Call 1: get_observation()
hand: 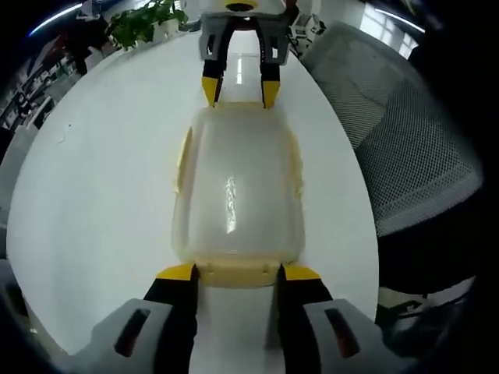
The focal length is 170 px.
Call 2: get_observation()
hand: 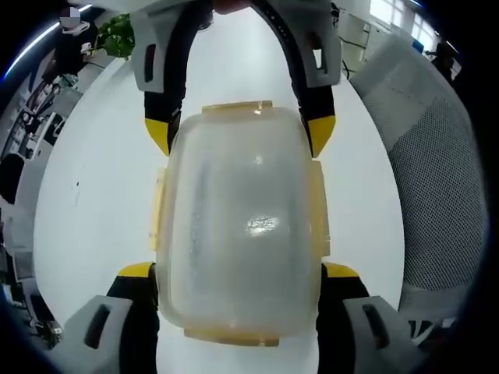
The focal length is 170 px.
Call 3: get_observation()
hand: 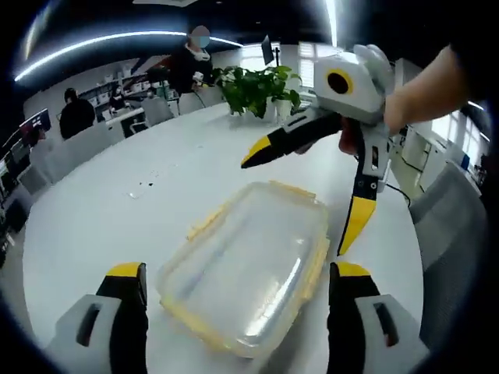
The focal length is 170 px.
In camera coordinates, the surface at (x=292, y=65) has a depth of 427 cm.
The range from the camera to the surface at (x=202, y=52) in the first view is 14 cm.
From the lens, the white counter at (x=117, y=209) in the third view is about 27 cm away.
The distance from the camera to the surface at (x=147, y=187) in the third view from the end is 15 cm.
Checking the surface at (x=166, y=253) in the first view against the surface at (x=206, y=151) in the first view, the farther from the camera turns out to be the surface at (x=206, y=151) in the first view.
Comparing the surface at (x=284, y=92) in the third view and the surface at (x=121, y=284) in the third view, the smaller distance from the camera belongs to the surface at (x=121, y=284) in the third view.
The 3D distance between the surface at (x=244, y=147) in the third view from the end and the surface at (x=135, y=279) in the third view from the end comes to 17 cm.
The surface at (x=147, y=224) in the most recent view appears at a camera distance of 24 cm.
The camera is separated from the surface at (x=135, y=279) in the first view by 11 cm.
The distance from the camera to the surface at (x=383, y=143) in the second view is 18 cm.
